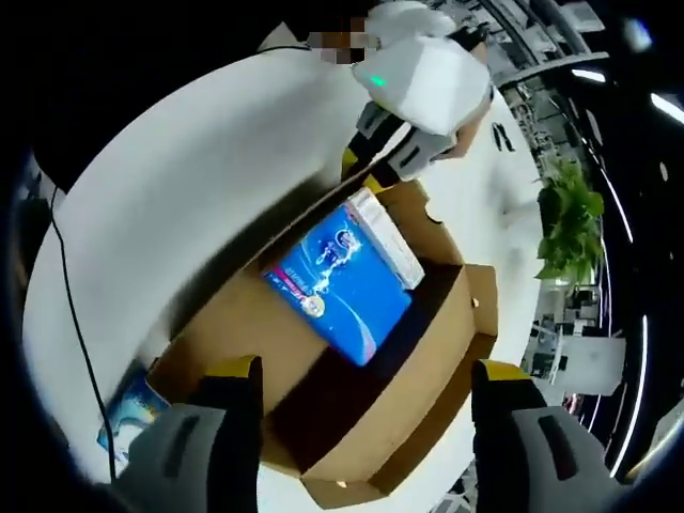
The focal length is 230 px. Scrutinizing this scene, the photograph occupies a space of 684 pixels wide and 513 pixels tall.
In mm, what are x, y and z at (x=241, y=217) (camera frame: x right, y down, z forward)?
(-124, -46, 220)

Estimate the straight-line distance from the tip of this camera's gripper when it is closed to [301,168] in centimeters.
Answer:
23.1

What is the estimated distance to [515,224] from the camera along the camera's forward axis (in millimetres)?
383

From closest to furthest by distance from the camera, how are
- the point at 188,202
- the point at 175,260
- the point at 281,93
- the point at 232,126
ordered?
1. the point at 175,260
2. the point at 188,202
3. the point at 232,126
4. the point at 281,93

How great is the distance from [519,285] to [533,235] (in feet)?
0.584

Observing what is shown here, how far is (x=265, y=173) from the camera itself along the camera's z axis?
0.810 ft

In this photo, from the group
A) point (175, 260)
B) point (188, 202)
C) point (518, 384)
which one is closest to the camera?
point (518, 384)

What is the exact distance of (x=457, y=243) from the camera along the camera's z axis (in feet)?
0.989

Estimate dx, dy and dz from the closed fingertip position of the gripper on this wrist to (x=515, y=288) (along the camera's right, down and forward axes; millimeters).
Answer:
(262, -8, 187)

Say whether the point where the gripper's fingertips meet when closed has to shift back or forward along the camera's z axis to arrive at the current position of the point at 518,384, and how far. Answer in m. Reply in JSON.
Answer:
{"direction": "back", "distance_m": 0.066}

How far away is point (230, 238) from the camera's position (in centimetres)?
20.8

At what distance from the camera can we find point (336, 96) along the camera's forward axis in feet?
0.887

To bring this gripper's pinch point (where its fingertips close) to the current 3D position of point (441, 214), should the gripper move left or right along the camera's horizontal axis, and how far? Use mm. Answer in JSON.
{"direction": "right", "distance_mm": 116}

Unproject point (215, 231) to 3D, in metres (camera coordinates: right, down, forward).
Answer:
(-0.149, -0.031, 0.206)

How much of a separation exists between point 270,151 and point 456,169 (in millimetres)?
331

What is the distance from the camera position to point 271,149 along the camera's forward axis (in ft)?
0.838

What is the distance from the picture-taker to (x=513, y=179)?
0.473m

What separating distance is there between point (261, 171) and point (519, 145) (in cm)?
97.0

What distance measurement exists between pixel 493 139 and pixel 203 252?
0.785 meters

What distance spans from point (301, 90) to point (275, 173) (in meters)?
0.158

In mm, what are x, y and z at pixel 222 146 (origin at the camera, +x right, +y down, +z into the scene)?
(-176, -150, 234)

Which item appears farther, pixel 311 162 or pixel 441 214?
pixel 441 214

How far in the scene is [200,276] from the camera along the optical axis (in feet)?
0.606

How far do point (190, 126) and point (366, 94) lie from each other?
10.88 inches

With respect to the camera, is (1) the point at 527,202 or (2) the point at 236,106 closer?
(2) the point at 236,106

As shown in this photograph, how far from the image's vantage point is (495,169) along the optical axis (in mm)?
449

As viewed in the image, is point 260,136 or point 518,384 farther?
point 260,136
